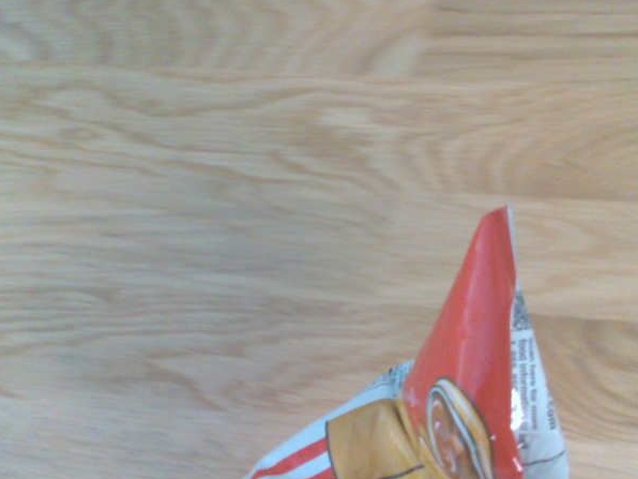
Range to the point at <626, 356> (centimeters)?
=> 26.5 centimeters
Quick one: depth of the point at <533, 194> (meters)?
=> 0.274 meters
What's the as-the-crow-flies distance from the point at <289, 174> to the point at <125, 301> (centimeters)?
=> 9.0 centimeters
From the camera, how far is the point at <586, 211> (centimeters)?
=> 27.2 centimeters
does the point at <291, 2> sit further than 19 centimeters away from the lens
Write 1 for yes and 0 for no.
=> 1
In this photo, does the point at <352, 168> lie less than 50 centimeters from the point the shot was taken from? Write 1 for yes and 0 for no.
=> 1
